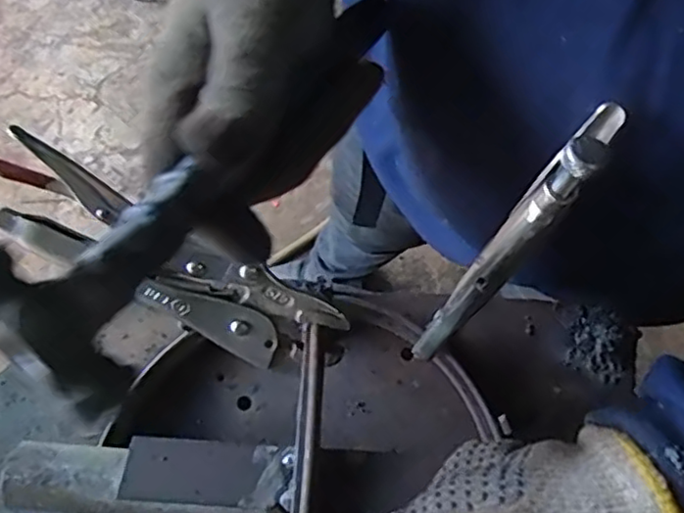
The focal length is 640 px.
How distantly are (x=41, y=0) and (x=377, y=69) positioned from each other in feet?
4.67

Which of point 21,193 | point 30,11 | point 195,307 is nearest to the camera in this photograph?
point 195,307

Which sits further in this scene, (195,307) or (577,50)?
(195,307)

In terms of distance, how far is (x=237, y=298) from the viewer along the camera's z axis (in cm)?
30.0

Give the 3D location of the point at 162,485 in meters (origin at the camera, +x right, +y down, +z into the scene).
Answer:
(-0.074, 0.094, 0.263)

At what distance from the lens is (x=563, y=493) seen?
21.3cm

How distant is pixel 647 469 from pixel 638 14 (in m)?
0.15

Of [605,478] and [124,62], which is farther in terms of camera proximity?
[124,62]

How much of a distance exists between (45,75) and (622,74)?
1.39 m

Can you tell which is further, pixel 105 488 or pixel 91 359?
pixel 105 488

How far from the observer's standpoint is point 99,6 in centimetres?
143.5

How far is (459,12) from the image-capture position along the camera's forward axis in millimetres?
249

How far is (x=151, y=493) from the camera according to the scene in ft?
0.86

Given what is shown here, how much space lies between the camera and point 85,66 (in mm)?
1379

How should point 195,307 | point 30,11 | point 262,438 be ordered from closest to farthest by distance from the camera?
point 195,307
point 262,438
point 30,11

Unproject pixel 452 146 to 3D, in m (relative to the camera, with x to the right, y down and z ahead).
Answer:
(0.051, -0.051, 0.300)

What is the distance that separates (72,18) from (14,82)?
7.70 inches

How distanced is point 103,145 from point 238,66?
3.930 ft

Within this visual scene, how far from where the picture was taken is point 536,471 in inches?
8.79

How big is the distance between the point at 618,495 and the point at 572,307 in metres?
0.18

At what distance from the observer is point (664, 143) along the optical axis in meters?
0.24

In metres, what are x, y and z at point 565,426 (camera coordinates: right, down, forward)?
(0.128, 0.097, 0.370)

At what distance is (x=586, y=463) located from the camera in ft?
0.74
